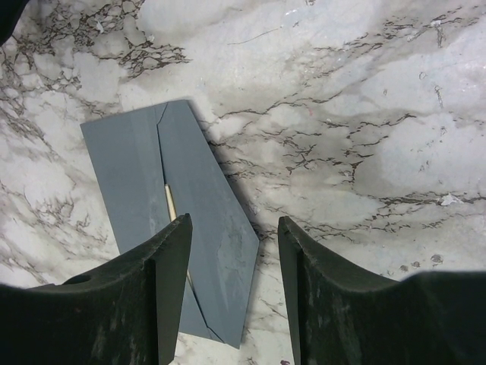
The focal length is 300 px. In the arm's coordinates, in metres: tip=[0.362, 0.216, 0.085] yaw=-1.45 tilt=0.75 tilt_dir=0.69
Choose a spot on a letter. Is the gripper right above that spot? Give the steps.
Letter: at (171, 204)
Going straight down, the gripper lands at: (282, 189)
Gap right in the picture ~ -0.100 m
Gap up in the picture ~ -0.023 m
Picture right, in the arm's axes = (cos(yaw), sin(yaw)) = (cos(-1.45), sin(-1.45)) = (0.121, -0.993)
Picture up, in the arm's axes = (-sin(yaw), cos(yaw)) = (0.993, 0.121)
Move = gap right * picture right + gap up * picture up = -0.100 * (0.121, -0.993) + (-0.023) * (0.993, 0.121) = (-0.035, 0.097) m
Target = tip + move = (0.362, 0.216) + (-0.035, 0.097) = (0.327, 0.313) m
Distance to move = sqrt((-0.035)**2 + 0.097**2) = 0.103 m
Lined up (within 0.02 m)? 0.103 >= 0.02, so no
